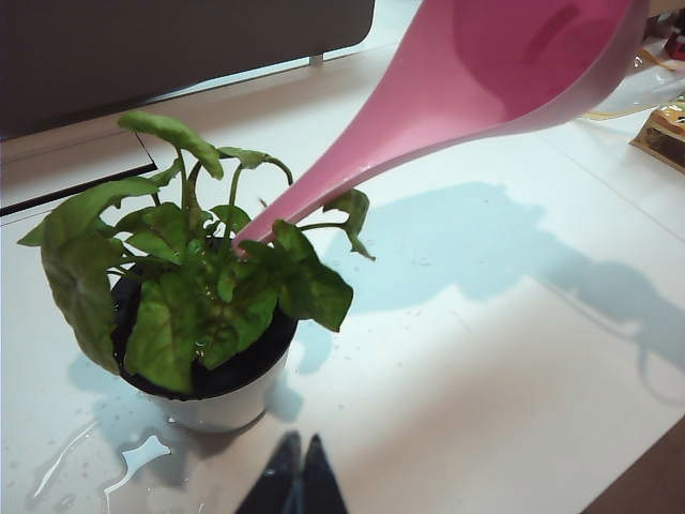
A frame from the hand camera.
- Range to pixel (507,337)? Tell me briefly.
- 50.9 centimetres from the camera.
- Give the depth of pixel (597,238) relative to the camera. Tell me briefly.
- Maybe 62.0 centimetres.
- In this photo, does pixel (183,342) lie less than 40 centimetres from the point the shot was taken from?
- yes
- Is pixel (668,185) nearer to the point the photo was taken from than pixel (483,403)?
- no
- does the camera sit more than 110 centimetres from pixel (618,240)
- no
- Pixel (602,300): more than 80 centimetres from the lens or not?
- no
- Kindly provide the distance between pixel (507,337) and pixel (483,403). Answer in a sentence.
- I get 8.3 centimetres.
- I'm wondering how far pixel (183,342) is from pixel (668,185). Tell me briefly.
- About 72.7 centimetres, straight-line.
